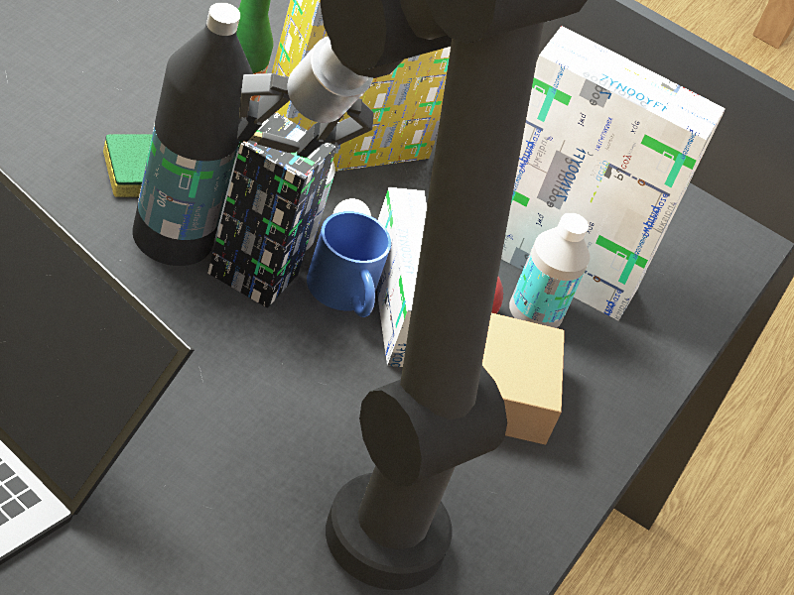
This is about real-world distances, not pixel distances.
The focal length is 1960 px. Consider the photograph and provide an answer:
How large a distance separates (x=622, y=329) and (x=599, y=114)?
0.897 ft

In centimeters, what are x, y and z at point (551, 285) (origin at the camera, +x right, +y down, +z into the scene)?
(16.4, -1.3, 208.6)

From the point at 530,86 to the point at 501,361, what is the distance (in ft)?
1.737

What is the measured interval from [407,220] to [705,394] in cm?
76.7

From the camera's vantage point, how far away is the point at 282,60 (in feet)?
6.947

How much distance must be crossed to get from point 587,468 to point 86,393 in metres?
0.534

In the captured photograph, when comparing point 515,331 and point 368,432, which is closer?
point 368,432

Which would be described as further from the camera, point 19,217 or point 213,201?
point 213,201

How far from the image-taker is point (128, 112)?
2215 millimetres

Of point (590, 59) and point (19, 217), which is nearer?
point (19, 217)

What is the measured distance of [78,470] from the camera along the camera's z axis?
1.810 metres

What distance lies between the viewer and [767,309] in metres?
2.551

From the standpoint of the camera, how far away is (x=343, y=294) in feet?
6.787

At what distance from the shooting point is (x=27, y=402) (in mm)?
1837

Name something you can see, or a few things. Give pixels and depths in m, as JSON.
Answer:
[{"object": "bottle", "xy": [552, 273], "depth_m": 2.075}, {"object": "USB stick", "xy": [276, 142], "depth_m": 1.840}]

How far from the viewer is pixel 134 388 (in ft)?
5.868

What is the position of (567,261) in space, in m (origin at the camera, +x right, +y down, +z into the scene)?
(0.180, -0.038, 2.068)

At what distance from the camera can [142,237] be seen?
6.770ft
